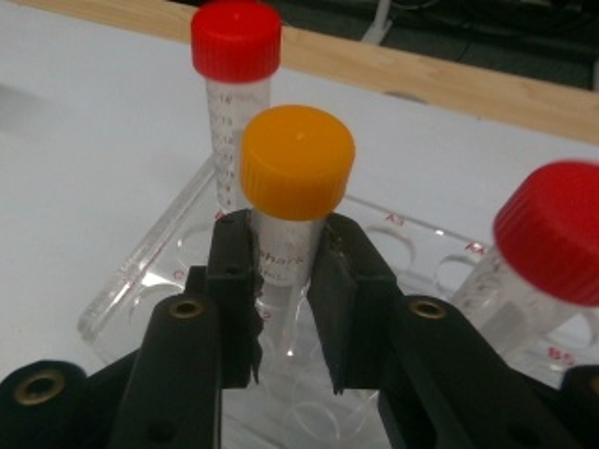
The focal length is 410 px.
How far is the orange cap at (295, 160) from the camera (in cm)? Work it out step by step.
Real size ~ 1.8 cm
Endpoints: (284, 217), (306, 107)
Size in the image = sqrt((306 - 284)**2 + (217 - 107)**2) = 112 px
Distance = focal length * real size / size in the image = 410 * 1.8 / 112 = 6.6 cm
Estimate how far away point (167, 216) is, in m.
0.127
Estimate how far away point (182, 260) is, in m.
0.117
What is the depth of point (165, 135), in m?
0.259
